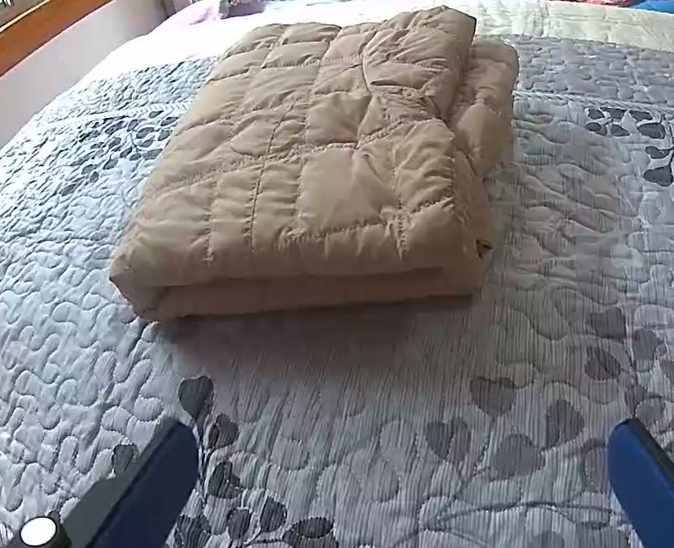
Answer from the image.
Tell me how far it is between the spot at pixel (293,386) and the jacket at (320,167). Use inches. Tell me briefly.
Roughly 4.7 inches.
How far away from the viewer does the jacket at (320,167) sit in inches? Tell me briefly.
The jacket at (320,167) sits about 10.7 inches away.
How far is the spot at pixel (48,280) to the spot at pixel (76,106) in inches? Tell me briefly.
roughly 16.7 inches
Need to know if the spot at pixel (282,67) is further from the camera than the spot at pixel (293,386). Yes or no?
Yes.
